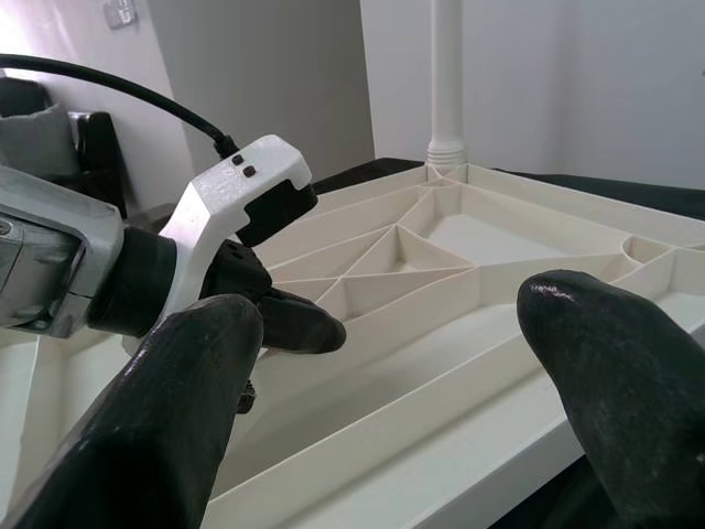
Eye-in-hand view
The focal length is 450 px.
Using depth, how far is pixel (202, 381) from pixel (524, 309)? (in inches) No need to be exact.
3 inches
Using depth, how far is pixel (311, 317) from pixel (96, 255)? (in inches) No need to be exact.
4 inches
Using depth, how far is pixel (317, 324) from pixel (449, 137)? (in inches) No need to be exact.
14 inches
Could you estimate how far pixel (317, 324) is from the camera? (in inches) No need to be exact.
9 inches
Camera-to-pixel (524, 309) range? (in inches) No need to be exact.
4 inches
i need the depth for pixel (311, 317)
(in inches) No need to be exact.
9 inches
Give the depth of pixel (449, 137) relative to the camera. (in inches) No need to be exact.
20 inches
